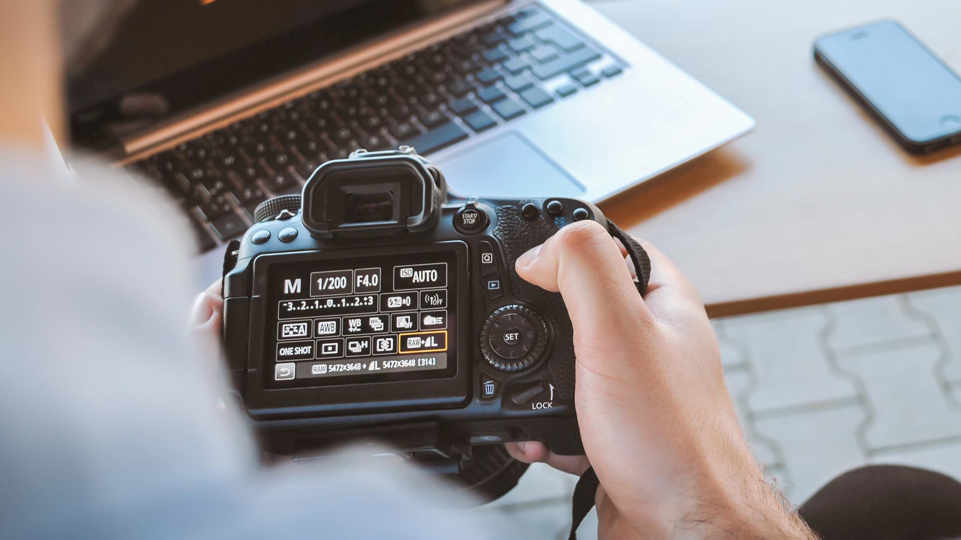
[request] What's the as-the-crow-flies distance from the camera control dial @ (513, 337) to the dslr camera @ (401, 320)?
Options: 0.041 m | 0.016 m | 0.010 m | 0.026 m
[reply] 0.041 m
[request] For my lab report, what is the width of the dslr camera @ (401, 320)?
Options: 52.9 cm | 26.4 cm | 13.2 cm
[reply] 13.2 cm
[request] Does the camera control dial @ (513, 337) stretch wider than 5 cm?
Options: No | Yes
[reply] No
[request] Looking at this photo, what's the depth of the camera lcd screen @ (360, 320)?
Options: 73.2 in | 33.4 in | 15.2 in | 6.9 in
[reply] 15.2 in
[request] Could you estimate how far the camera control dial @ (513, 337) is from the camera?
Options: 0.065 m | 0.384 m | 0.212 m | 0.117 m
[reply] 0.384 m
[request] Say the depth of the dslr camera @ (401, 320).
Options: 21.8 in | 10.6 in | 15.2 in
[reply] 15.2 in
